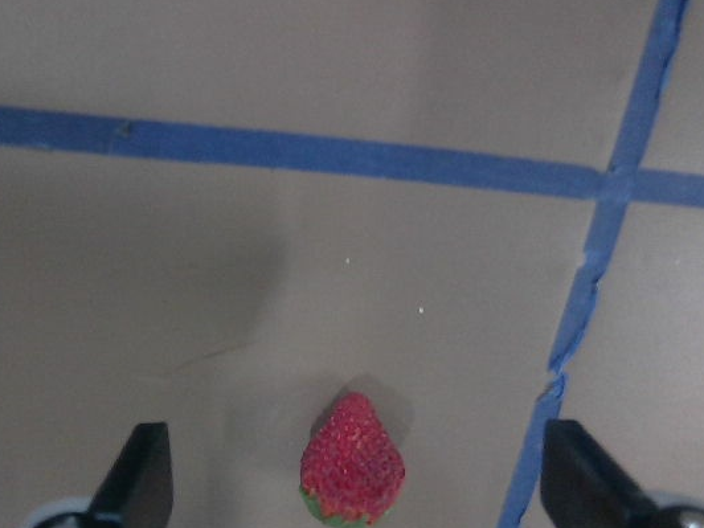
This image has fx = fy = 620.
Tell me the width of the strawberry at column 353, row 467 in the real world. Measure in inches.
1.2 in
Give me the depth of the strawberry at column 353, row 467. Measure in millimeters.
178 mm
